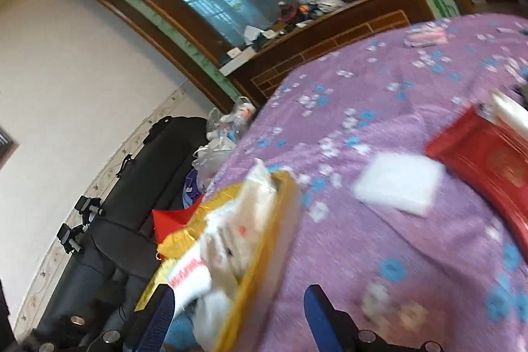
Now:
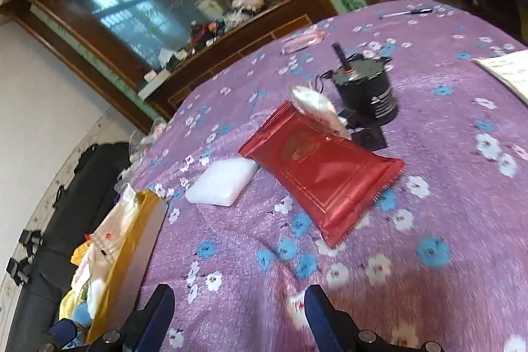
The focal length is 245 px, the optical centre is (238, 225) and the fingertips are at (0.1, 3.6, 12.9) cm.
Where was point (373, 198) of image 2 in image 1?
out of view
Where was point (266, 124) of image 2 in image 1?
[452, 124]
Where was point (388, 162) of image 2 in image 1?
out of view
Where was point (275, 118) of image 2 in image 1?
[460, 119]
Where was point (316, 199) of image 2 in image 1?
out of view
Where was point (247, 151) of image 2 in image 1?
[434, 150]
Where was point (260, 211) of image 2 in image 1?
[465, 231]
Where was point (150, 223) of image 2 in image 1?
[288, 218]
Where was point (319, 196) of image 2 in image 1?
out of view
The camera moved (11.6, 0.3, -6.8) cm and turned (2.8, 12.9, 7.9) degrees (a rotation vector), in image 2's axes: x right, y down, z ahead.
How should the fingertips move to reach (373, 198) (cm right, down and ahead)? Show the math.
Match in image 1: out of view, so can't triangulate
Estimated depth ≈ 14.9 cm
Right of the camera ≈ 9.2 cm
Down from the camera ≈ -1.8 cm
Offset = (right, down, depth) - fingertips = (9.2, -1.8, 14.9) - (0.1, 3.6, 12.9) = (9.1, -5.4, 2.0) cm
Would the fingertips close on that exact spot? no
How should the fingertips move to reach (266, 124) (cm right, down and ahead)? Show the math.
Match in image 1: (452, 124)
Lens distortion: too large to triangulate
Estimated depth ≈ 25.8 cm
Right of the camera ≈ 3.1 cm
Down from the camera ≈ -11.4 cm
Offset = (right, down, depth) - fingertips = (3.1, -11.4, 25.8) - (0.1, 3.6, 12.9) = (3.0, -15.0, 12.9) cm
Would the fingertips close on that exact spot? no
